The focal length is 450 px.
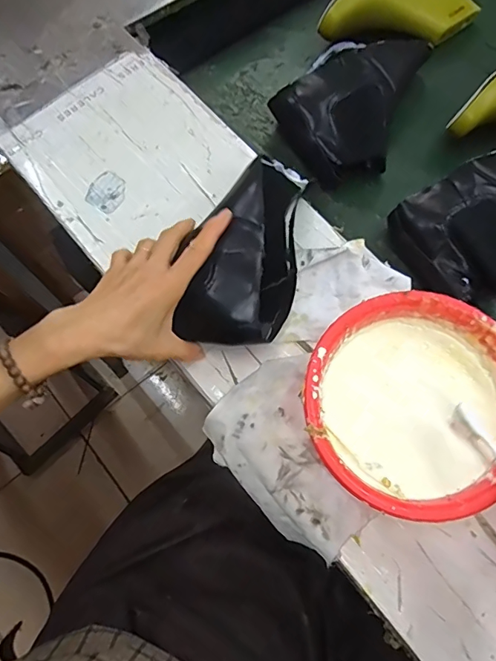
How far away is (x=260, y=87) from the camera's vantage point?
65.6 cm

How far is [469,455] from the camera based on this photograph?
38.0 cm

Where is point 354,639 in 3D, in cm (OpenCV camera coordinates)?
(11.2, 32.3, 45.4)

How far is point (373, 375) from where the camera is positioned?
1.370ft

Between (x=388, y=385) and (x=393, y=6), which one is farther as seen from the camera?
(x=393, y=6)

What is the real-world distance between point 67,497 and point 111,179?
0.91m

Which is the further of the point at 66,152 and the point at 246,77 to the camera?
the point at 246,77

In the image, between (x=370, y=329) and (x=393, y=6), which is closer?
(x=370, y=329)

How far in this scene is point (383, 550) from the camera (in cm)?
40.4

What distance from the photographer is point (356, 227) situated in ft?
1.84

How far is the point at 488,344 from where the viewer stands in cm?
39.8

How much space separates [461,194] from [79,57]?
0.53 metres

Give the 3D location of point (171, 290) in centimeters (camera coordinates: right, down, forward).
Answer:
(-6.8, -3.5, 41.2)

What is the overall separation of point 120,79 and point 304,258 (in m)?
0.36

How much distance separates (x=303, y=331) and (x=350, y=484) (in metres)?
0.17

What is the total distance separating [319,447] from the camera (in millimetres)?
369

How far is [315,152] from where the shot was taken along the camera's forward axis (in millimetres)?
551

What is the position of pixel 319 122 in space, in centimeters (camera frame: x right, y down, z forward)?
(8.9, -25.5, 56.4)

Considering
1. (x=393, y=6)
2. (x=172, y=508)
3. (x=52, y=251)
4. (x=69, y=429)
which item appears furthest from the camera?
(x=69, y=429)

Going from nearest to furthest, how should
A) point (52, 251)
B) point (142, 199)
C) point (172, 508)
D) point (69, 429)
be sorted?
point (172, 508) < point (142, 199) < point (52, 251) < point (69, 429)

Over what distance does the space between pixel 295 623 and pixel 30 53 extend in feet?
2.52

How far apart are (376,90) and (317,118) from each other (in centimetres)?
7.4

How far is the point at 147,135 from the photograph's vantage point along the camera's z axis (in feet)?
1.89
